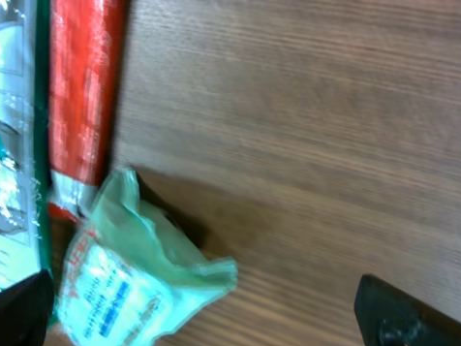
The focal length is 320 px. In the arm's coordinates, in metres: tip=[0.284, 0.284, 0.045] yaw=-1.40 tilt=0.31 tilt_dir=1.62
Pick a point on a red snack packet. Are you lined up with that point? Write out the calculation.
Red snack packet: at (87, 19)
Where the gripper would land: (241, 204)
Error right in the image ≈ -0.065 m
Error up in the image ≈ 0.078 m
Image right, in the arm's axes = (cos(yaw), sin(yaw)) = (cos(-1.40), sin(-1.40)) = (0.170, -0.985)
Image up, in the arm's axes = (-sin(yaw), cos(yaw)) = (0.985, 0.170)
Move = error right × image right + error up × image up = -0.065 × (0.170, -0.985) + 0.078 × (0.985, 0.170) = (0.066, 0.077) m
Target = tip + move = (0.284, 0.284) + (0.066, 0.077) = (0.350, 0.361) m
Length of the move = √(0.066² + 0.077²) = 0.101 m
Lined up (within 0.02 m)? 0.101 ≥ 0.02, so no
